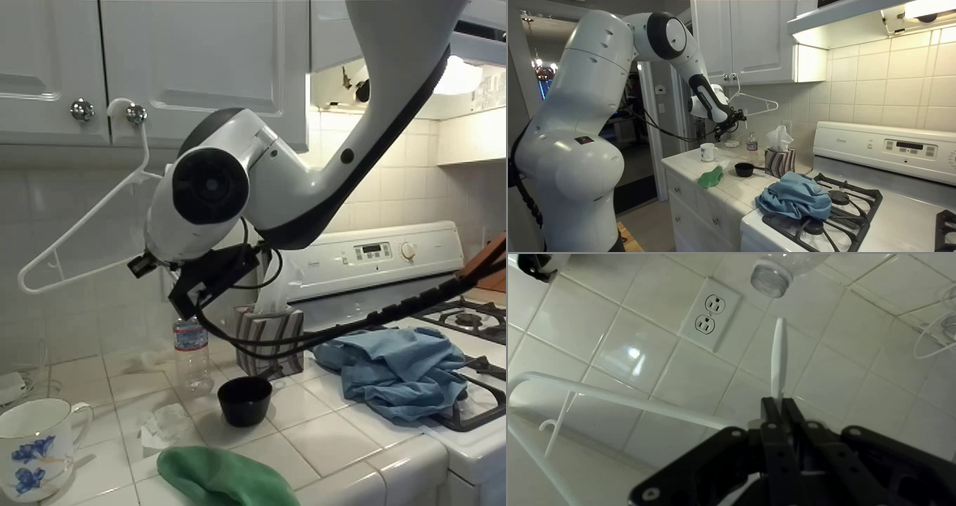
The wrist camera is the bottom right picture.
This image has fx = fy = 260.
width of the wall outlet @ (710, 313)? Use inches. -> 2.8 inches
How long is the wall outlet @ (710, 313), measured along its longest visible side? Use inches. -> 4.4 inches
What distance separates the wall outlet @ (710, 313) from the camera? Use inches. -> 17.3 inches
